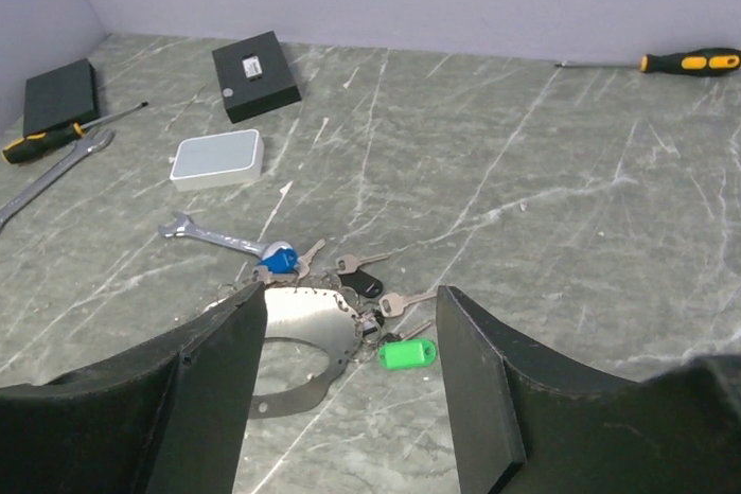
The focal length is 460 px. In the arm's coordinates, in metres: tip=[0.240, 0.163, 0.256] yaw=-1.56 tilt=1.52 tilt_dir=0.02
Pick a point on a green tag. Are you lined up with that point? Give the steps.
Green tag: at (409, 353)
Going straight down, the gripper lands at: (420, 459)
Offset right in the image ≈ -0.002 m
Offset up in the image ≈ 0.080 m
Image right, in the arm's axes = (cos(yaw), sin(yaw)) = (cos(-1.56), sin(-1.56)) = (0.011, -1.000)
Image up, in the arm's axes = (-sin(yaw), cos(yaw)) = (1.000, 0.011)
Move = offset right × image right + offset up × image up = -0.002 × (0.011, -1.000) + 0.080 × (1.000, 0.011) = (0.080, 0.003) m
New position = tip + move = (0.240, 0.163) + (0.080, 0.003) = (0.320, 0.166) m
Length of the move = √(0.080² + 0.003²) = 0.080 m
Lined up (within 0.02 m)? 0.080 ≥ 0.02, so no
